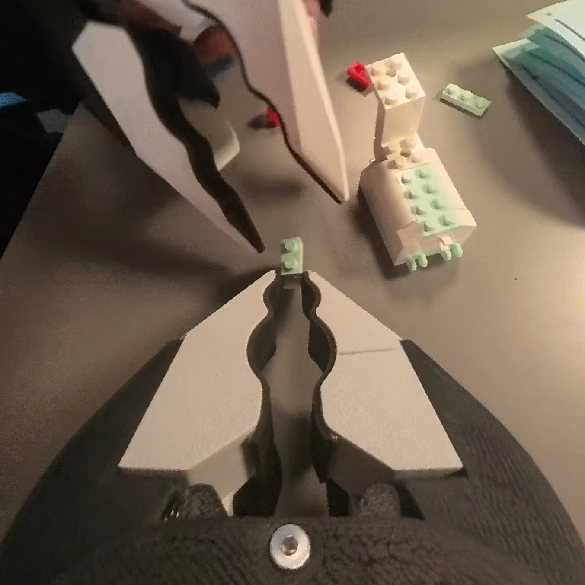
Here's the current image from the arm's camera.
From where this photo was taken, how far away is the point at (327, 149)? Answer in centimeters. Use a full sentence. The point at (327, 149) appears at a camera distance of 12.2 centimetres.
From where this photo was taken, how far away is the point at (52, 148)? Answer in centimeters. Use a full sentence. The point at (52, 148) appears at a camera distance of 27.0 centimetres.
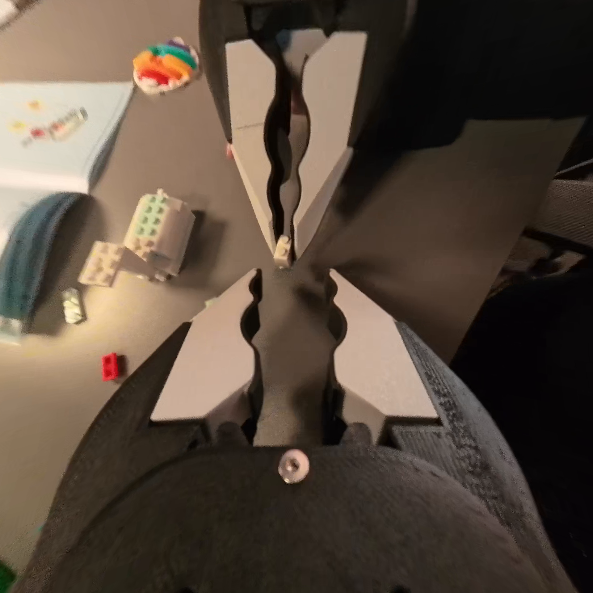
From where this photo was taken, how far away is the point at (13, 10)? Answer in centimeters. Use a full sentence. The point at (13, 10) appears at a camera distance of 29.7 centimetres.
From where this photo was taken, how far away is the point at (109, 79)? Answer in centimeters. Use a full sentence. The point at (109, 79) appears at a camera distance of 24.5 centimetres.
